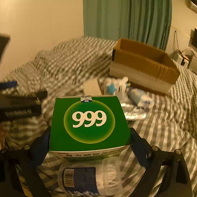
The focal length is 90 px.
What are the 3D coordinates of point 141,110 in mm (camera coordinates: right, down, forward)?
(103, 28, 210)

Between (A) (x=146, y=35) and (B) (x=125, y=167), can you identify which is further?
(A) (x=146, y=35)

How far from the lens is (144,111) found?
21.1cm

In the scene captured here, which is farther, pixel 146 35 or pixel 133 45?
pixel 146 35

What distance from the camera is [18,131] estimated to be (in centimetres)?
13.0

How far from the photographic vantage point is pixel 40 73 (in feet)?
1.208

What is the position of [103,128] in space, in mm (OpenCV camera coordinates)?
(6, 33, 100)

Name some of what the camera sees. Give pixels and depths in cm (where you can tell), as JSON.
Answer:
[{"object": "tissue pack", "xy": [140, 98], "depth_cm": 21.1}, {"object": "water bottle", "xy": [85, 181]}]

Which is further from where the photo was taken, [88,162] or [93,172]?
[88,162]

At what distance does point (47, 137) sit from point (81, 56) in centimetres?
40.9

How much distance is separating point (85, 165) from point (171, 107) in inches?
10.88

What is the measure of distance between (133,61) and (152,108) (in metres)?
0.140

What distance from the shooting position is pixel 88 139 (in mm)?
90

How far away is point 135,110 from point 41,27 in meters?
0.635

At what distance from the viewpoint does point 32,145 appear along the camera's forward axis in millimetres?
64

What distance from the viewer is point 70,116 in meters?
0.106

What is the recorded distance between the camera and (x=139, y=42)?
0.326 metres

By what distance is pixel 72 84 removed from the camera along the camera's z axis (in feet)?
1.022
